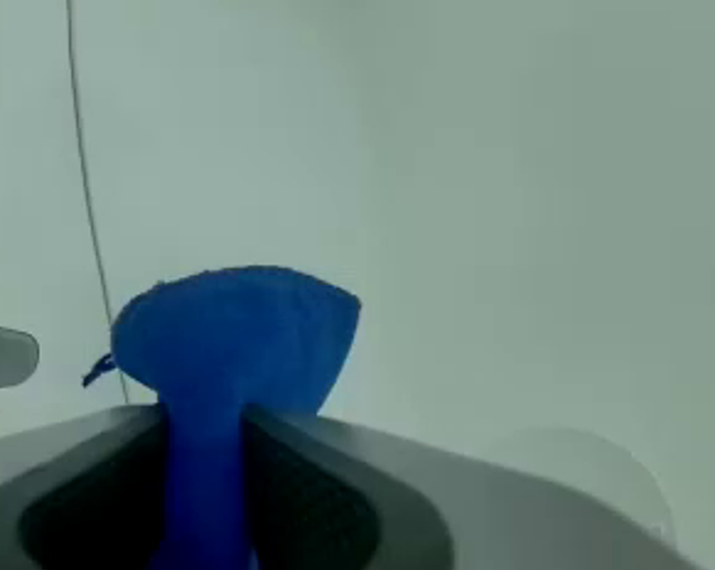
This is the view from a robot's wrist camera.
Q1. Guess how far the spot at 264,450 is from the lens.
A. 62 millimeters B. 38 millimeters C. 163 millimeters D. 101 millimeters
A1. D. 101 millimeters

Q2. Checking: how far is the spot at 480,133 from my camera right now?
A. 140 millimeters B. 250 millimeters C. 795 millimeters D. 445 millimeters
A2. C. 795 millimeters

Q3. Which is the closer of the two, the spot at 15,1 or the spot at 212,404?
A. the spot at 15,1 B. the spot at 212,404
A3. B. the spot at 212,404

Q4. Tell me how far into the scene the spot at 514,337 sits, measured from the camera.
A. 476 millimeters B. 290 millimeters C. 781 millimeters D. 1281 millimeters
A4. C. 781 millimeters

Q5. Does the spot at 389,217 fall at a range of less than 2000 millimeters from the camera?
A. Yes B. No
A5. A. Yes

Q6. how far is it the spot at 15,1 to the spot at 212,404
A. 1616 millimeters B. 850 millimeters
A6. B. 850 millimeters

